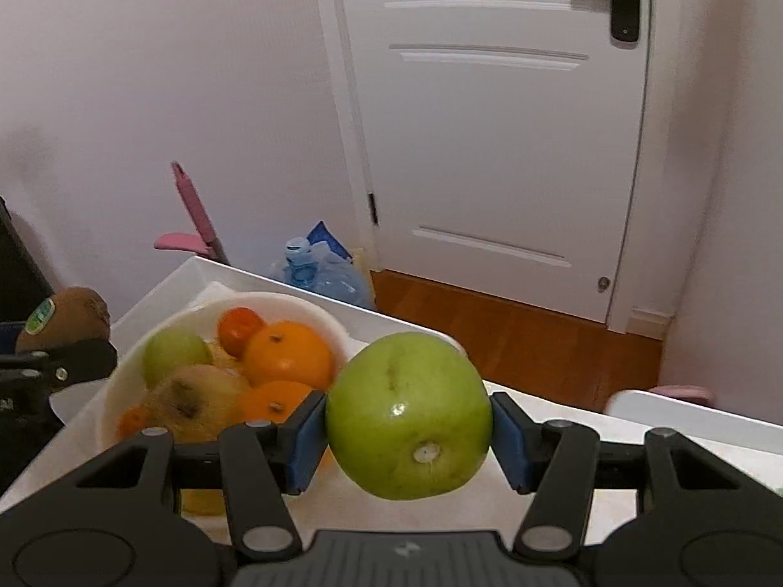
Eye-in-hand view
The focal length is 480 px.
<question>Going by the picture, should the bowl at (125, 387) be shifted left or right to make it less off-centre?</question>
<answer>Right.</answer>
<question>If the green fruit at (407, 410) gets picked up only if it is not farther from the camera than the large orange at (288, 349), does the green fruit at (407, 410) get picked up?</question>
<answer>Yes.</answer>
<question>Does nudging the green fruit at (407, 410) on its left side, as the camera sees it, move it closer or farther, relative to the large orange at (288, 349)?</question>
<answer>Farther.</answer>
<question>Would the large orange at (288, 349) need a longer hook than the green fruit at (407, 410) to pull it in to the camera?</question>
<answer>Yes.</answer>
